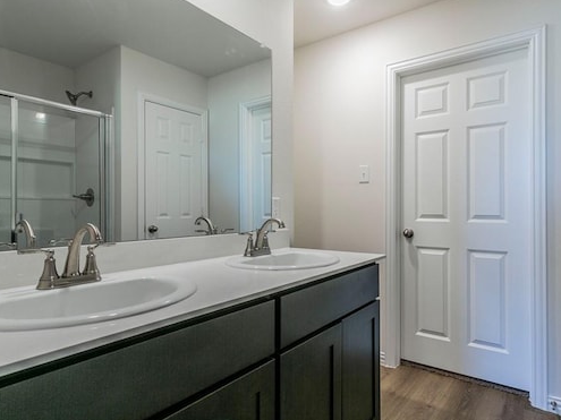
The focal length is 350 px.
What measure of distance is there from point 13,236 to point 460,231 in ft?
7.08

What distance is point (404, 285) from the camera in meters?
2.32

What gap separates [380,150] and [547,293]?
1.22 m

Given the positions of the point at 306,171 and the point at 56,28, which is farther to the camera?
the point at 306,171

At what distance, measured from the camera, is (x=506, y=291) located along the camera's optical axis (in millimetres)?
1967

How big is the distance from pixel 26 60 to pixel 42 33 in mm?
102

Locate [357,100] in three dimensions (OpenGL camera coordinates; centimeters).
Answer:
(53, 76, -242)

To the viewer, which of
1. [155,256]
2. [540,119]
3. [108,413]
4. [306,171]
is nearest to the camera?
[108,413]

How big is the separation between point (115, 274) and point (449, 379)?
2009mm

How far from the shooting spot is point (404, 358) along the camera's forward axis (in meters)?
2.32

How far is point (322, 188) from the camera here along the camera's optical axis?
2573 millimetres

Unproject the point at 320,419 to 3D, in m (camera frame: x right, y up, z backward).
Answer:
(0.13, -0.69, -1.14)

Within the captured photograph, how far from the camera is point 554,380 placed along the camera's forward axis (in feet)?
5.69

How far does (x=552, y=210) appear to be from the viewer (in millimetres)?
1742

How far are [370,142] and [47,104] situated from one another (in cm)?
185

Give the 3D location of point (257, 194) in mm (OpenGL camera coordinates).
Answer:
(-113, 80, -1778)

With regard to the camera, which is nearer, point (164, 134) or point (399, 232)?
point (164, 134)

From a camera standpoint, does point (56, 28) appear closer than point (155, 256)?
Yes

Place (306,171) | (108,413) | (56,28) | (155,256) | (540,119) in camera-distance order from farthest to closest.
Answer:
(306,171) > (540,119) > (155,256) > (56,28) > (108,413)

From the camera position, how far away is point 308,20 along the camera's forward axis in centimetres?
234

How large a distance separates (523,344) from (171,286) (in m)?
1.96

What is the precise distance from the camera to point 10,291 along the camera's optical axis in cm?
91

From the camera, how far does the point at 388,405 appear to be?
184cm
